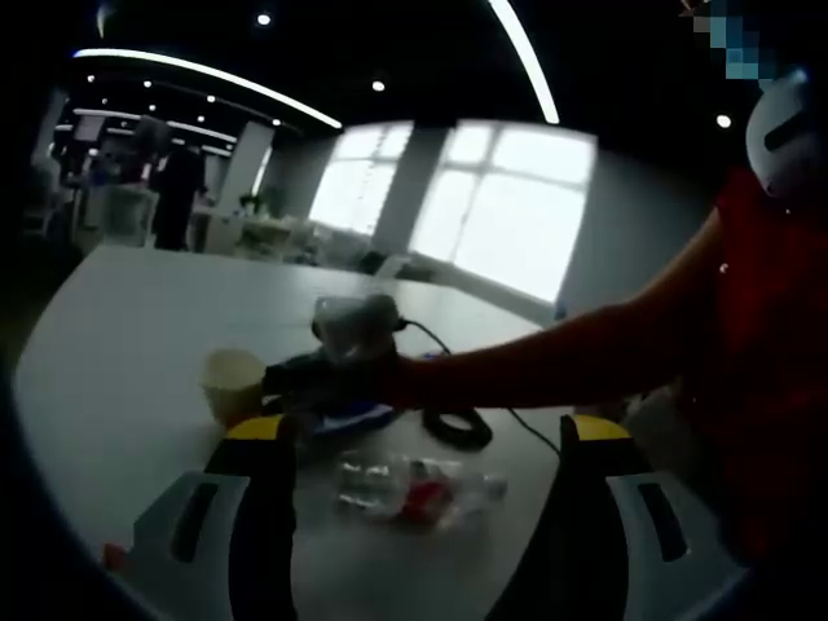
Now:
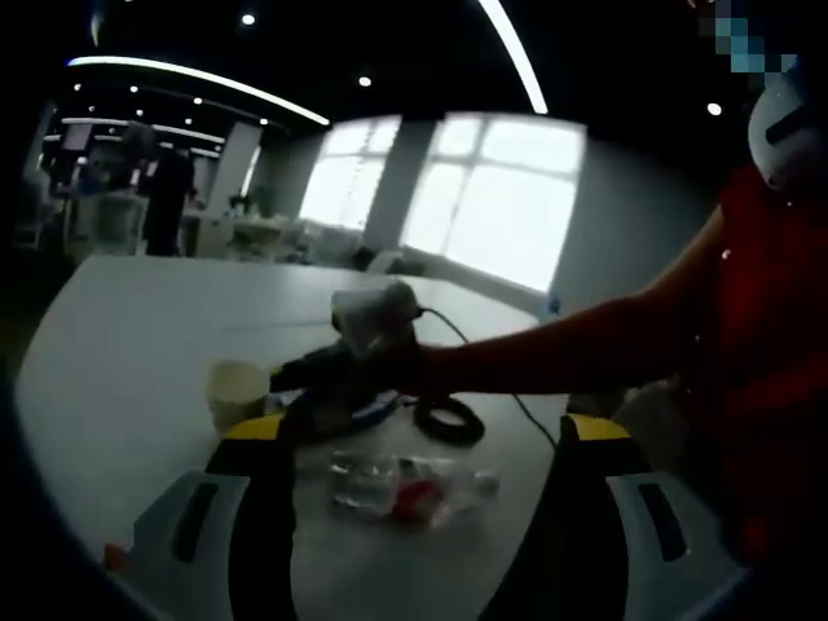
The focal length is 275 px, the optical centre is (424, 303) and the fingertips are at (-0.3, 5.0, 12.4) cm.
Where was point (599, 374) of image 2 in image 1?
[594, 382]
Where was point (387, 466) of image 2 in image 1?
[398, 467]
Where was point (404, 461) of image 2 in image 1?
[415, 462]
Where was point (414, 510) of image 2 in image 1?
[423, 511]
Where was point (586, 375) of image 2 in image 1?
[581, 384]
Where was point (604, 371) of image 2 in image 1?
[600, 379]
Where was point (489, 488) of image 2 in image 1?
[497, 491]
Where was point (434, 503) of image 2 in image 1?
[443, 504]
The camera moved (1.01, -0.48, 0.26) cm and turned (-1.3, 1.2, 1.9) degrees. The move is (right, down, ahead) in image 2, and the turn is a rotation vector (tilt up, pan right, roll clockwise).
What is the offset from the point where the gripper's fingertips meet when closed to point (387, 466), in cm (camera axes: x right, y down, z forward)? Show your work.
Same point in image 1: (398, 467)
Lens distortion: too large to triangulate
Depth by eye ≈ 21.9 cm
Right of the camera ≈ -3.4 cm
Down from the camera ≈ 14.9 cm
From the fingertips = (right, down, depth) - fingertips = (-3.4, 14.9, 21.9) - (-0.3, 5.0, 12.4) = (-3.1, 9.9, 9.5) cm
Between the fingers? no
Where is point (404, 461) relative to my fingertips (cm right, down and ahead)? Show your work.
Same point in image 1: (415, 462)
Lens distortion: too large to triangulate
Depth by eye ≈ 22.9 cm
Right of the camera ≈ -1.9 cm
Down from the camera ≈ 14.9 cm
From the fingertips = (right, down, depth) - fingertips = (-1.9, 14.9, 22.9) - (-0.3, 5.0, 12.4) = (-1.6, 9.9, 10.5) cm
Between the fingers? no
